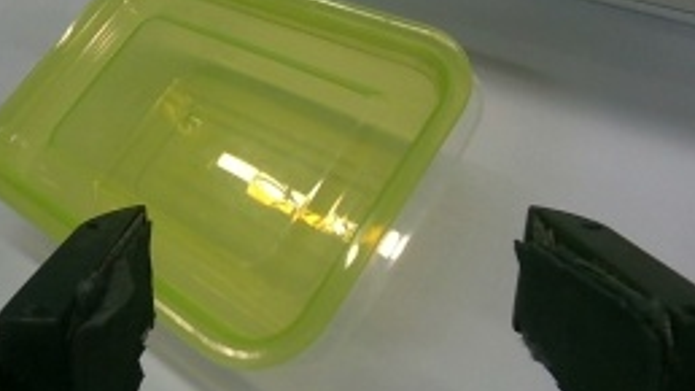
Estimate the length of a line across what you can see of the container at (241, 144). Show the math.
Physical size ≈ 14.8 cm
Opposite edges: (80, 14), (399, 249)
Size in the image = √((399 − 80)² + (249 − 14)²) = 396 px
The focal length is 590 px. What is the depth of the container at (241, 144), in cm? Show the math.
Depth = focal length × physical size / size in the image = 590 × 14.8 / 396 = 22.1 cm
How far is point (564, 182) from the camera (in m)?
0.189
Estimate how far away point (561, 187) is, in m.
0.189
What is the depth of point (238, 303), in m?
0.204
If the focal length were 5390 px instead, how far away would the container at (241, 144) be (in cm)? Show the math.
Depth = focal length × physical size / size in the image = 5390 × 14.8 / 396 = 201.4 cm
